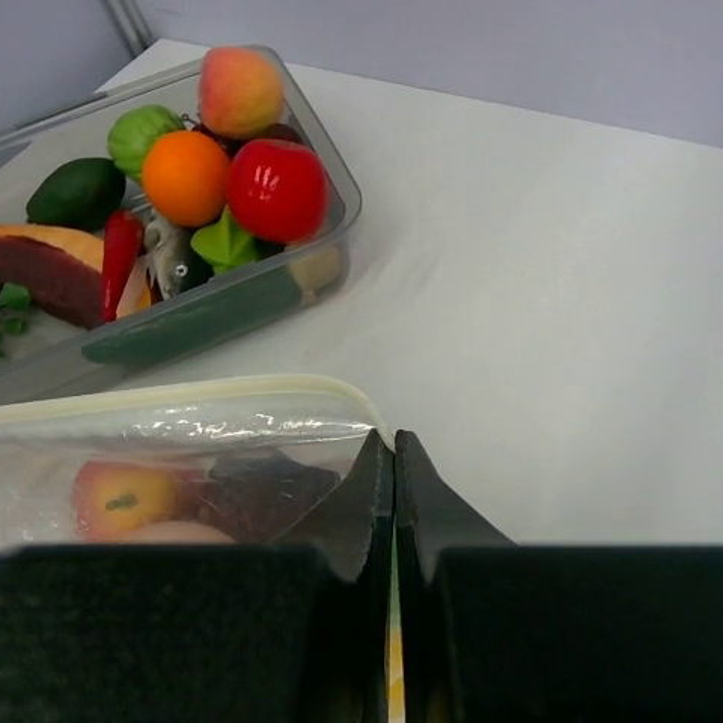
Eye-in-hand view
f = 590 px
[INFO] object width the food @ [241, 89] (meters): 0.071
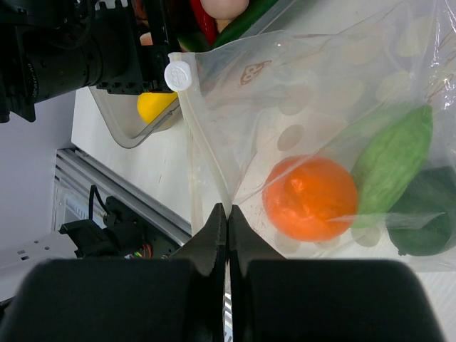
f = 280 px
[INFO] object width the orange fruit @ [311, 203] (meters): 0.091
